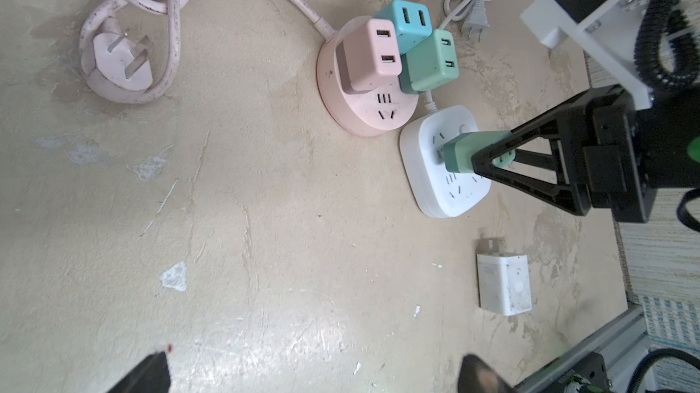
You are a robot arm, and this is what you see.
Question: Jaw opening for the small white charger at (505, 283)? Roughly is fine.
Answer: ~6 cm

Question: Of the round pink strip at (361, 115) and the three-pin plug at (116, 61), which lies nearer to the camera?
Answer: The three-pin plug

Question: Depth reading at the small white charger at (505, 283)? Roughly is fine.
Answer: ~33 cm

